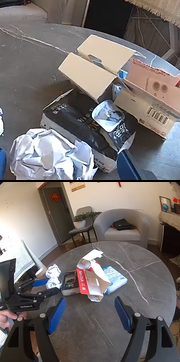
<question>Distance between the crumpled paper ball @ (x=51, y=164) and the spot at (x=49, y=22) please
Measure in inches. Roughly is fine.</question>
<answer>42 inches.</answer>
<question>Given the round grey marble worktop @ (x=8, y=59) and the black tissue pack @ (x=80, y=126), return the one farther from the camera.</question>
<answer>The round grey marble worktop.</answer>
<question>Find the distance between the crumpled paper ball @ (x=51, y=164) and the camera. Measure in inches. Roughly is fine.</question>
<answer>4 inches.</answer>
<question>Please determine whether the spot at (x=174, y=58) is closer to the camera than the white folded carton @ (x=95, y=65). Reply YES or NO.</question>
<answer>NO.</answer>
<question>Of the barcode @ (x=157, y=115) and the spot at (x=16, y=48), is the latter farther from the camera? Reply YES or NO.</question>
<answer>YES.</answer>
<question>distance from camera to the spot at (x=52, y=122), in inches? Roughly is fine.</question>
<answer>6 inches.</answer>
<question>From the viewpoint of this shot, is the spot at (x=90, y=138) under 3 inches away? Reply YES or NO.</question>
<answer>NO.</answer>
